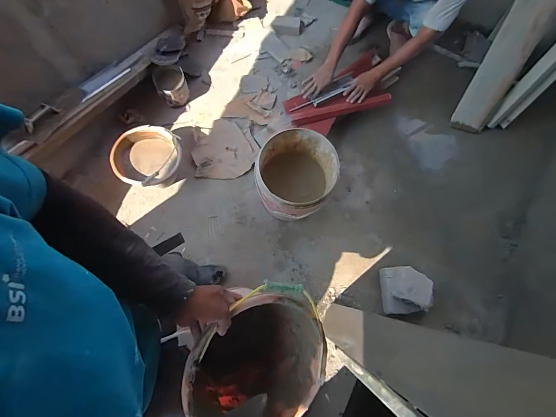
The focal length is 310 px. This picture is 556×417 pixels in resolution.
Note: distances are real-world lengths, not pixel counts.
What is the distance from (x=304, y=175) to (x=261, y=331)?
78.7 centimetres

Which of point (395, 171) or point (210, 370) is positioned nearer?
point (210, 370)

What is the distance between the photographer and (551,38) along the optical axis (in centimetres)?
138.8

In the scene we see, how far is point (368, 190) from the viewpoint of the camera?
1.54 m

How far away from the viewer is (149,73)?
141.7 centimetres

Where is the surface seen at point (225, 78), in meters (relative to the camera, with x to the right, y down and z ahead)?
(-0.276, -0.683, 1.609)

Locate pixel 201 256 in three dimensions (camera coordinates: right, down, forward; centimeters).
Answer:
(-35.1, 21.7, 141.3)

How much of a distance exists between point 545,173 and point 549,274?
49.3 cm

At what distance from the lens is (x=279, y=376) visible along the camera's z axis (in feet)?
2.24

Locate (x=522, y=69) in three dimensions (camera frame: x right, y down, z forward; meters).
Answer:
(1.152, -0.655, 1.500)

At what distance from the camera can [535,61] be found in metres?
1.47

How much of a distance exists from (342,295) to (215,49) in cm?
139.5

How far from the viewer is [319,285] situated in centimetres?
141.5

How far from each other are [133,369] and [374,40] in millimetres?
1863

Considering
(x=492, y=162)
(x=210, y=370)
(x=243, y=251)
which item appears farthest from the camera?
(x=492, y=162)

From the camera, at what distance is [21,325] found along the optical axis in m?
0.21

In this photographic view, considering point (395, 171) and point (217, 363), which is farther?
point (395, 171)

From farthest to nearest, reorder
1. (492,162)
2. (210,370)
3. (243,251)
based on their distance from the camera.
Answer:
1. (492,162)
2. (243,251)
3. (210,370)

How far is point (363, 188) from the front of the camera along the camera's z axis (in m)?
1.53

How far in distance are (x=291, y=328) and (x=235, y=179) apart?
935mm

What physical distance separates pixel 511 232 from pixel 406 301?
0.70 metres

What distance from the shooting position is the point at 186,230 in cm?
143.7
